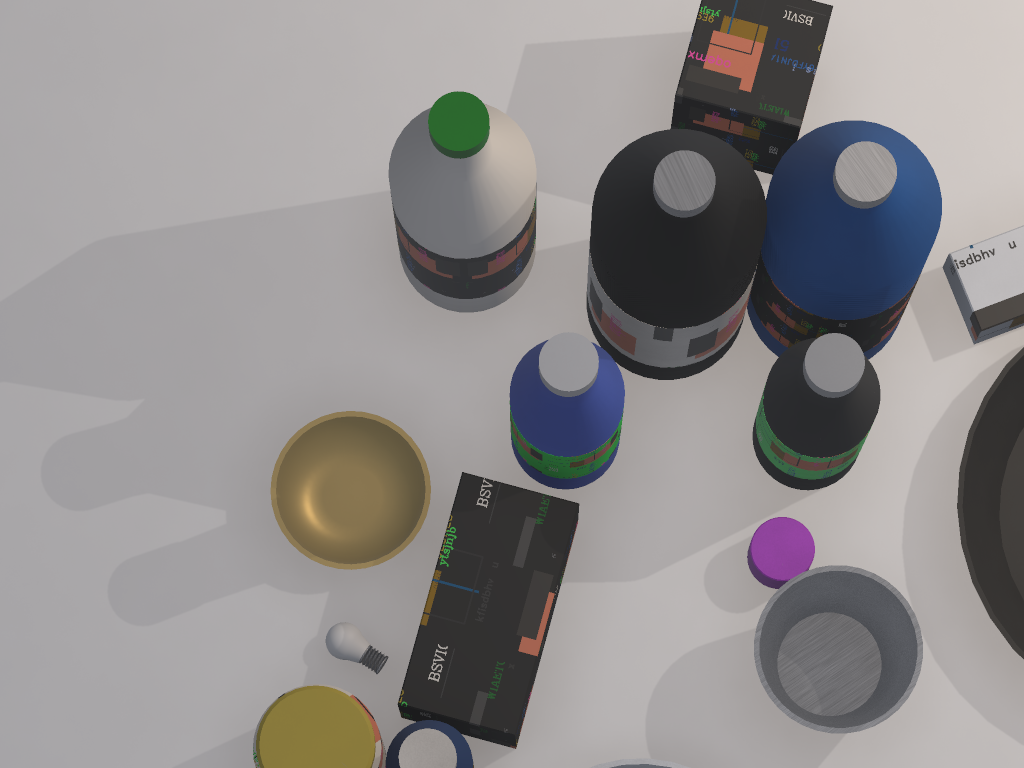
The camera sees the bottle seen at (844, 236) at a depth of 2.21 m.
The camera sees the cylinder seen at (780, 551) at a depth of 2.42 m.
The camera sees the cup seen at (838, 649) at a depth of 2.44 m.
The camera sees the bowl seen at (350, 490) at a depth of 2.46 m.
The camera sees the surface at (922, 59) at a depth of 2.50 m.
